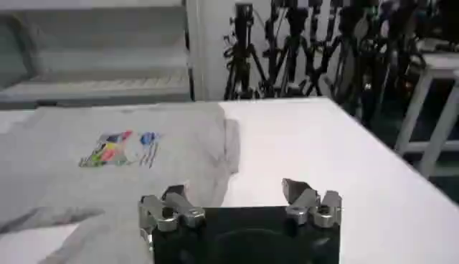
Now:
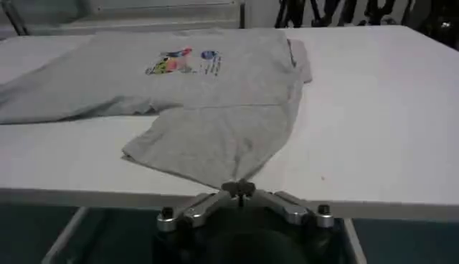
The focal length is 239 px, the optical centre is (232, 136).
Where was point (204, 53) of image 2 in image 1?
[143, 136]
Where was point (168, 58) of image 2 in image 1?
[106, 144]
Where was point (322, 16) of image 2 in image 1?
[267, 77]
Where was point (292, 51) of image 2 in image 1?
[226, 134]
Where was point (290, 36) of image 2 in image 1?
[227, 116]
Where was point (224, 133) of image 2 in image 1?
[142, 250]
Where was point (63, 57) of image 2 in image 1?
out of view
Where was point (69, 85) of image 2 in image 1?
out of view
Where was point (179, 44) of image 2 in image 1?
[121, 124]
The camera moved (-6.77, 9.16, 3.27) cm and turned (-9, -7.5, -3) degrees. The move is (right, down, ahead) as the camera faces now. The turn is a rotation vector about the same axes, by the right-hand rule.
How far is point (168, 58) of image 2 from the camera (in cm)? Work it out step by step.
Same point in image 1: (106, 144)
Lens distortion: small
Without the rotation = (106, 144) rotated by (9, 7.5, 3) degrees = (143, 101)
Parallax in y = 101 - 58 = 43 px
Pixels from centre = 101 - 136 = -35 px
Depth = (focal length * move down - pixels from centre * move ahead) / parallax = (239 * 9.16 - (-35) * 3.27) / 43 = (2189.24 - (-114.45)) / 43 = 2303.69 / 43 = 53.6 cm
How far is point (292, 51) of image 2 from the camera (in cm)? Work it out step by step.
Same point in image 1: (226, 134)
Lens distortion: small
Without the rotation = (226, 134) rotated by (9, 7.5, 3) degrees = (259, 96)
Parallax in y = 96 - 51 = 45 px
Pixels from centre = 96 - 136 = -40 px
Depth = (focal length * move down - pixels from centre * move ahead) / parallax = (239 * 9.16 - (-40) * 3.27) / 45 = (2189.24 - (-130.8)) / 45 = 2320.04 / 45 = 51.6 cm
